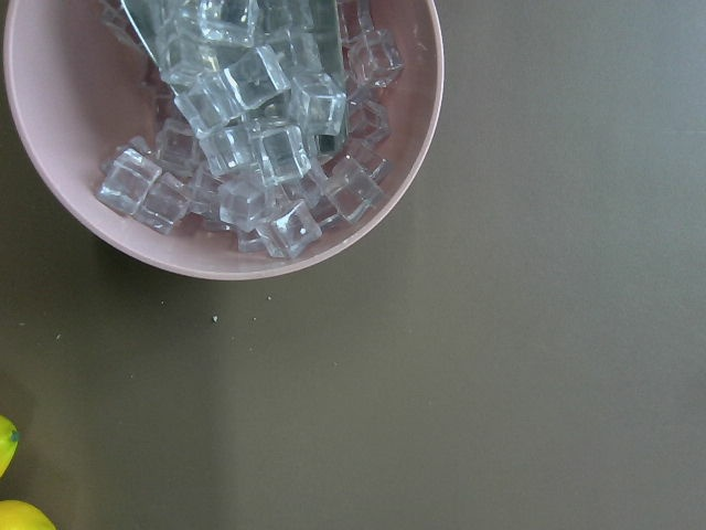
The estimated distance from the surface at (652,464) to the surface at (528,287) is 0.159 m.
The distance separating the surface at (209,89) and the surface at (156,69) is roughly 0.079 m.
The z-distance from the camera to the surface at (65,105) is 0.260 m.
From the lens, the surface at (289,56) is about 0.246 m away.
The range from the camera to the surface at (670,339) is 0.364 m.
